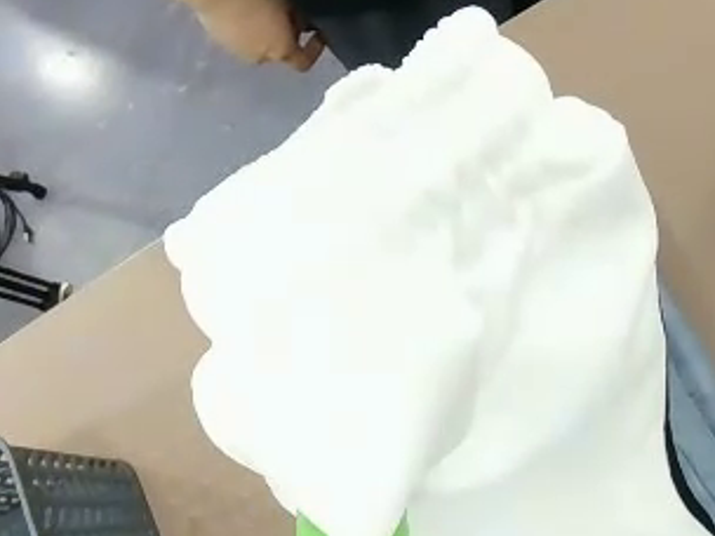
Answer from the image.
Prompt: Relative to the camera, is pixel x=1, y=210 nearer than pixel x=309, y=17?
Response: No.

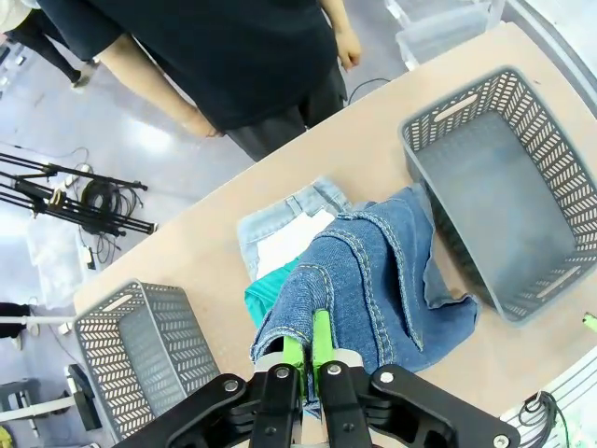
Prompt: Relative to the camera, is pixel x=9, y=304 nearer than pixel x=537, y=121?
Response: No.

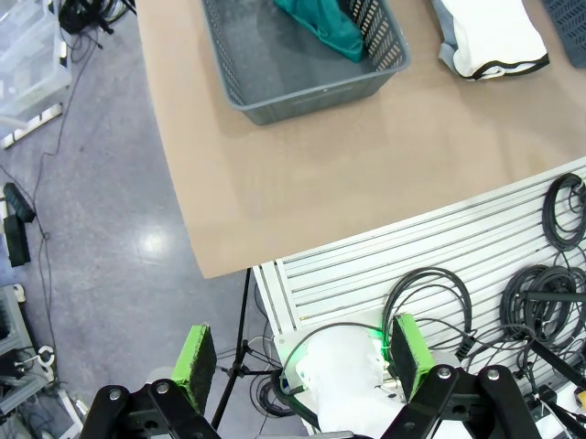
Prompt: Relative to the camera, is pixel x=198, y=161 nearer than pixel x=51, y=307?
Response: Yes.

